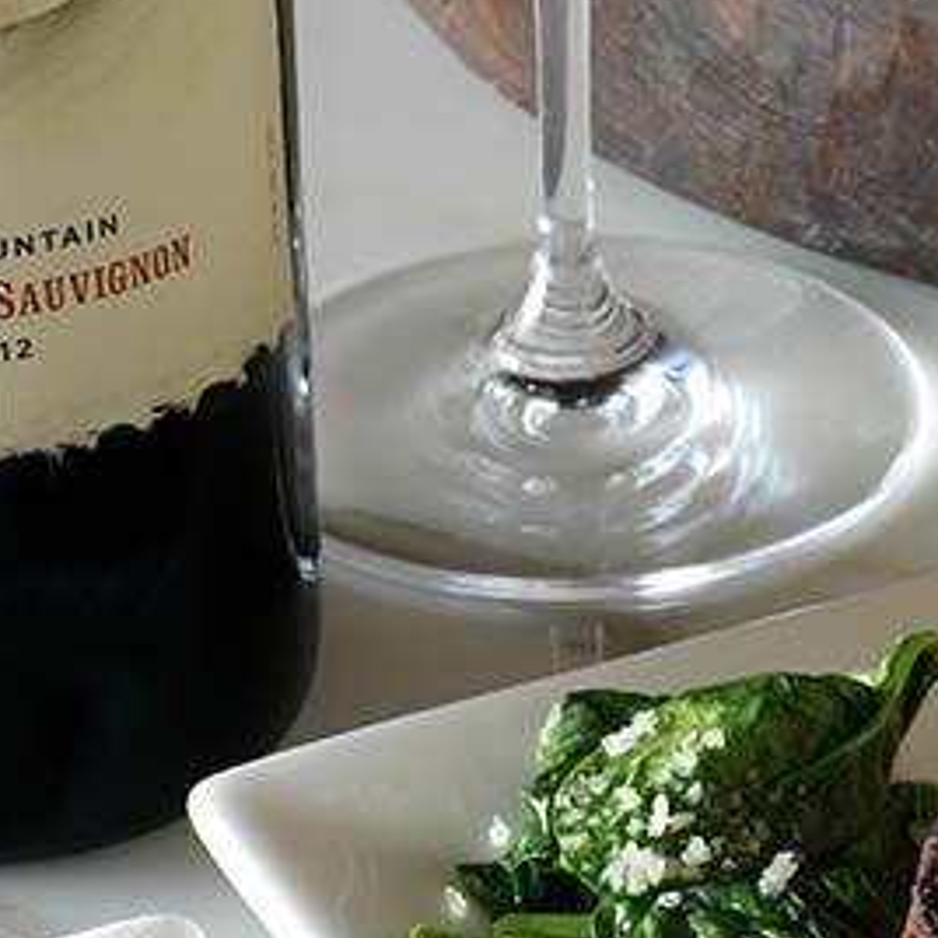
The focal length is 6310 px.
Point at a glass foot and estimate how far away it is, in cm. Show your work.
Pixel: (610, 453)
Endpoints: (323, 446), (911, 418)
Apparent size = √((911 - 323)² + (446 - 418)²) = 589 px
True size ≈ 7.0 cm
Depth = focal length · true size / apparent size = 6310 · 7.0 / 589 = 75.0 cm
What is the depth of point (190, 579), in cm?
67.1
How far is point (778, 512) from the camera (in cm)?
73.3
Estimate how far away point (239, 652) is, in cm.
67.9
